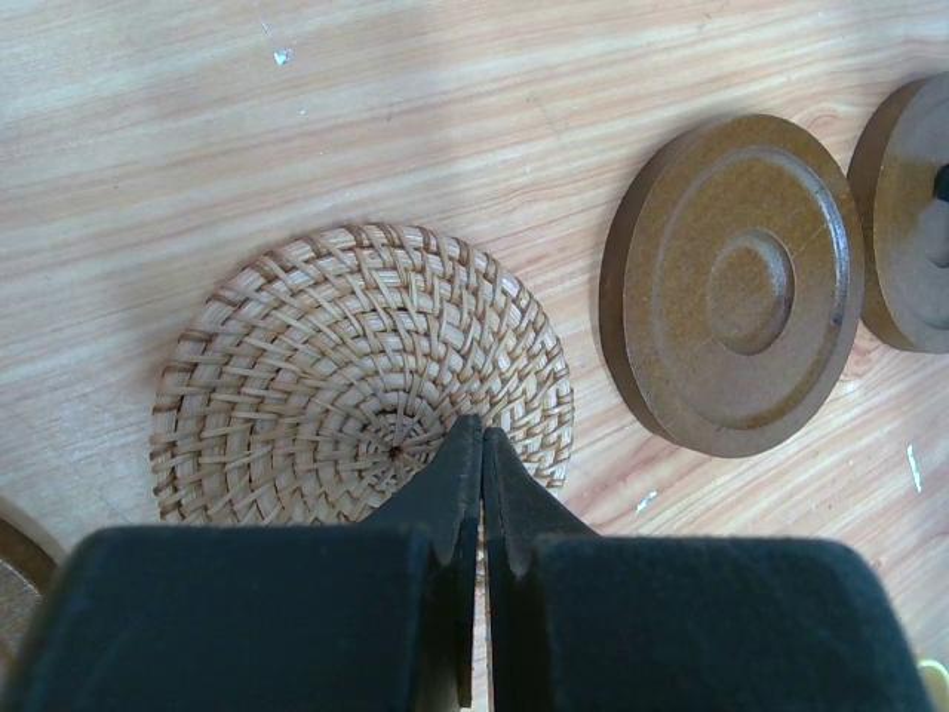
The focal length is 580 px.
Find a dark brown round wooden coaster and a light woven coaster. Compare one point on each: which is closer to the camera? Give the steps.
Dark brown round wooden coaster: at (733, 273), depth ~ 18.5 cm
Light woven coaster: at (321, 378), depth ~ 13.3 cm
Compare the depths: 13.3 < 18.5
Closer to the camera: light woven coaster
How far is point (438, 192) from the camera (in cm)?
14.6
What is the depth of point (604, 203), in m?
0.17
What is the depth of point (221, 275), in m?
0.13
